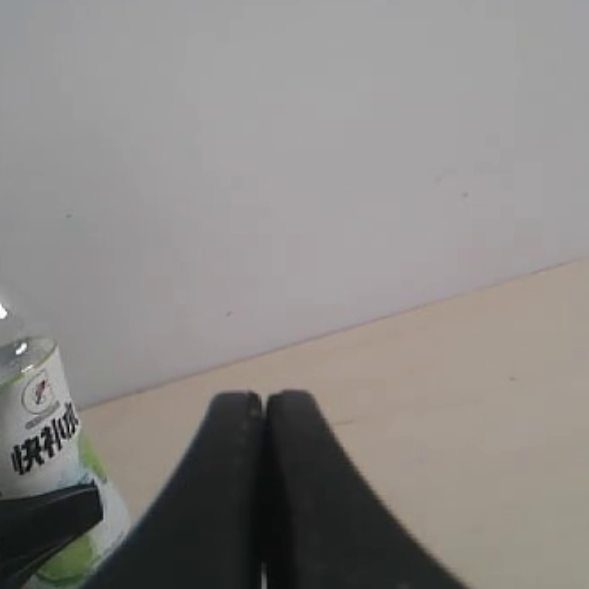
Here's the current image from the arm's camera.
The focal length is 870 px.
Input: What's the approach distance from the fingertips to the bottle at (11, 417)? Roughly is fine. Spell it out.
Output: Thirty centimetres.
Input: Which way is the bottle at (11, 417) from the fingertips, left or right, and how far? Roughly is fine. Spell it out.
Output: Left: thirteen centimetres.
